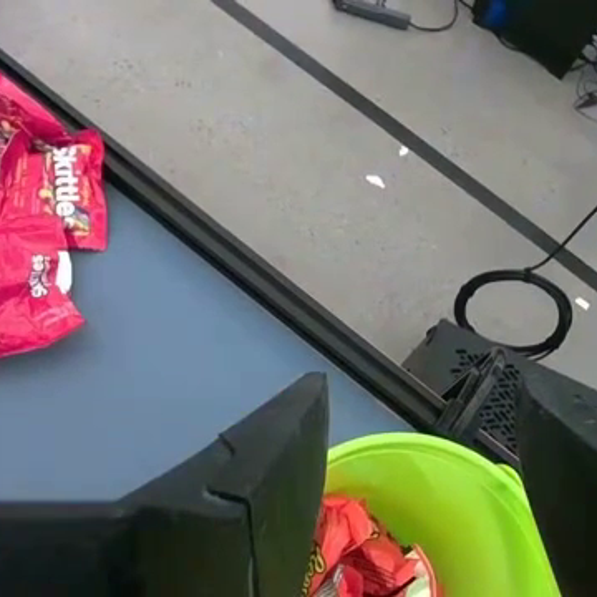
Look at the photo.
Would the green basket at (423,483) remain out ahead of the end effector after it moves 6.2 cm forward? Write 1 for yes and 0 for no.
1

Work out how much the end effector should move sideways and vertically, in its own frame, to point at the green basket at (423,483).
right by 1.2 cm and down by 11.5 cm

